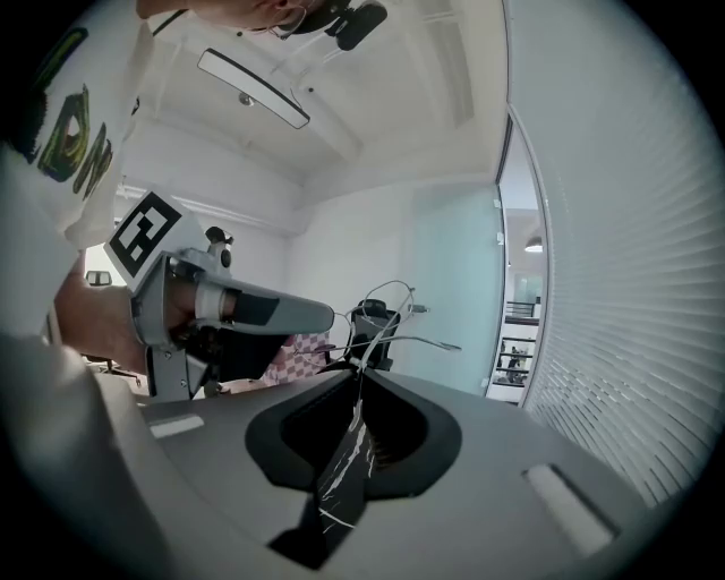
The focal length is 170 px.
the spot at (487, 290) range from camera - 1.4m
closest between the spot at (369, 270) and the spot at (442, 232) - the spot at (442, 232)
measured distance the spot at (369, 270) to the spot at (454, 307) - 1.0m
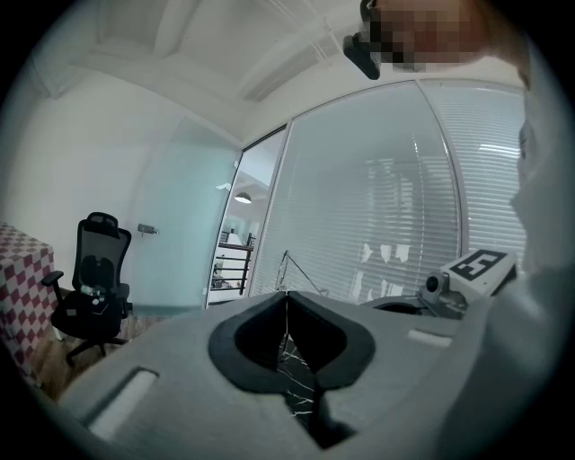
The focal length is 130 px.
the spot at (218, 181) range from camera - 1.6m
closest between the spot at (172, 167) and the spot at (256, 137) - the spot at (172, 167)
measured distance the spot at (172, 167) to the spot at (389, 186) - 1.9m
